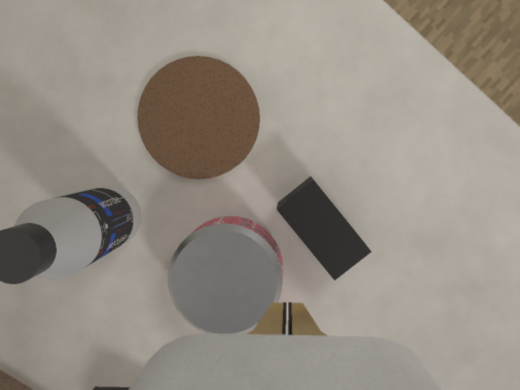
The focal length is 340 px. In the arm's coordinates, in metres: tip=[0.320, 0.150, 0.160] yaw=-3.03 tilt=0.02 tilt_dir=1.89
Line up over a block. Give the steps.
Block: pixel (322, 228)
Going straight down, the gripper lands at: (287, 230)
Error right in the image ≈ 0.026 m
Error up in the image ≈ 0.008 m
Image right, in the arm's axes = (cos(yaw), sin(yaw)) = (cos(-3.03), sin(-3.03)) = (-0.994, -0.111)
Image up, in the arm's axes = (-sin(yaw), cos(yaw)) = (0.111, -0.994)
Move = error right * image right + error up * image up = 0.026 * (-0.994, -0.111) + 0.008 * (0.111, -0.994) = (-0.025, -0.011) m
New position = tip + move = (0.320, 0.150) + (-0.025, -0.011) = (0.295, 0.139) m
Distance to move = sqrt((-0.025)^2 + (-0.011)^2) = 0.027 m
Lined up before moving (within 0.02 m)? 0.027 >= 0.02, so no
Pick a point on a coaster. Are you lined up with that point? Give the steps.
Coaster: pixel (199, 117)
Going straight down, the gripper lands at: (287, 230)
Error right in the image ≈ -0.071 m
Error up in the image ≈ 0.091 m
Image right, in the arm's axes = (cos(yaw), sin(yaw)) = (cos(-3.03), sin(-3.03)) = (-0.994, -0.111)
Image up, in the arm's axes = (-sin(yaw), cos(yaw)) = (0.111, -0.994)
Move = error right * image right + error up * image up = -0.071 * (-0.994, -0.111) + 0.091 * (0.111, -0.994) = (0.081, -0.083) m
New position = tip + move = (0.320, 0.150) + (0.081, -0.083) = (0.401, 0.067) m
Distance to move = sqrt(0.081^2 + (-0.083)^2) = 0.116 m
Lined up (within 0.02 m)? 0.116 >= 0.02, so no
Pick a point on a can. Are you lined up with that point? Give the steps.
Can: pixel (226, 275)
Going straight down, the gripper lands at: (287, 230)
Error right in the image ≈ -0.044 m
Error up in the image ≈ -0.025 m
Image right, in the arm's axes = (cos(yaw), sin(yaw)) = (cos(-3.03), sin(-3.03)) = (-0.994, -0.111)
Image up, in the arm's axes = (-sin(yaw), cos(yaw)) = (0.111, -0.994)
Move = error right * image right + error up * image up = -0.044 * (-0.994, -0.111) + (-0.025) * (0.111, -0.994) = (0.041, 0.030) m
New position = tip + move = (0.320, 0.150) + (0.041, 0.030) = (0.361, 0.180) m
Distance to move = sqrt(0.041^2 + 0.030^2) = 0.051 m
Lined up (within 0.02 m)? 0.051 >= 0.02, so no
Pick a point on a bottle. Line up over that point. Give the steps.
Bottle: pixel (63, 235)
Going straight down, the gripper lands at: (287, 230)
Error right in the image ≈ -0.129 m
Error up in the image ≈ 0.015 m
Image right, in the arm's axes = (cos(yaw), sin(yaw)) = (cos(-3.03), sin(-3.03)) = (-0.994, -0.111)
Image up, in the arm's axes = (-sin(yaw), cos(yaw)) = (0.111, -0.994)
Move = error right * image right + error up * image up = -0.129 * (-0.994, -0.111) + 0.015 * (0.111, -0.994) = (0.130, -0.001) m
New position = tip + move = (0.320, 0.150) + (0.130, -0.001) = (0.450, 0.149) m
Distance to move = sqrt(0.130^2 + (-0.001)^2) = 0.130 m
Lined up before moving (within 0.02 m)? 0.130 >= 0.02, so no
